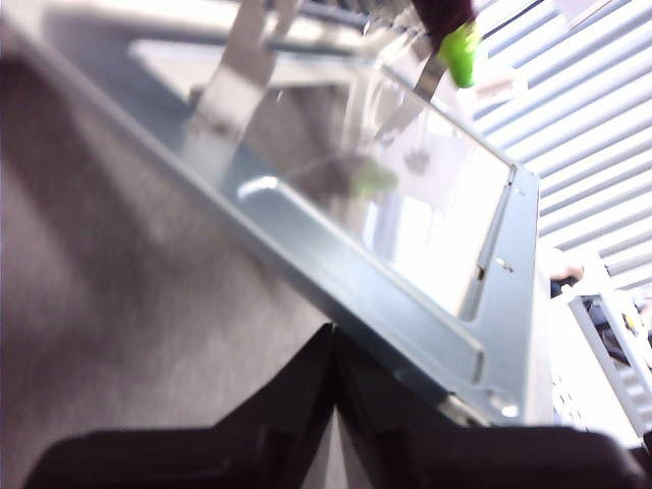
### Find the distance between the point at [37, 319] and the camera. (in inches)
About 5.4 inches.

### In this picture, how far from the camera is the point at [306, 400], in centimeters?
Roughly 8.8 centimeters from the viewpoint.

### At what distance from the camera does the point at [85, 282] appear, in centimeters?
Roughly 15.3 centimeters.

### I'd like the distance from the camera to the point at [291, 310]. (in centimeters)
23.3 centimeters, roughly.

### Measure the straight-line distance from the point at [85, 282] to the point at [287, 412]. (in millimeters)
Estimated: 103 millimeters.

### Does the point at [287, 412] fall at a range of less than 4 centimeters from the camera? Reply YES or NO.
NO

